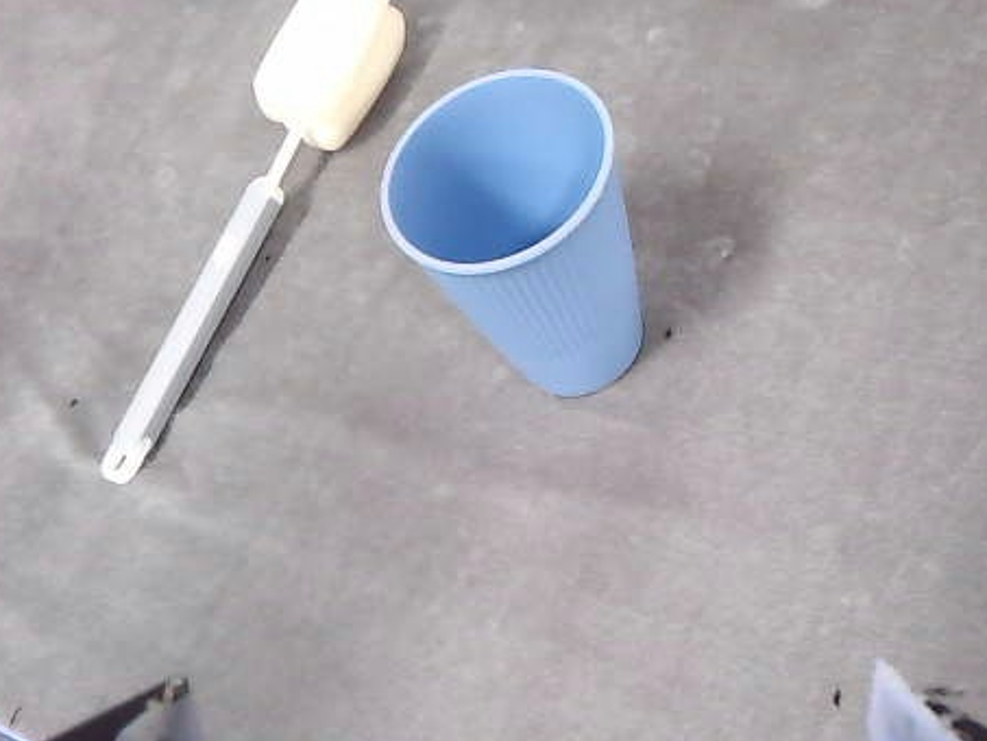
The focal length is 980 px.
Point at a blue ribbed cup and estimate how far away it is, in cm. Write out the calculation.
Pixel: (500, 181)
Opposite edges: (482, 80), (533, 381)
Span in pixels = √((533 − 482)² + (381 − 80)²) = 305 px
Actual span ≈ 11.1 cm
Distance = focal length × actual span / span in pixels = 980 × 11.1 / 305 = 35.7 cm
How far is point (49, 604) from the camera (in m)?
0.46
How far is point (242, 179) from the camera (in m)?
0.52
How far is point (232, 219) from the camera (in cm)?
49.5
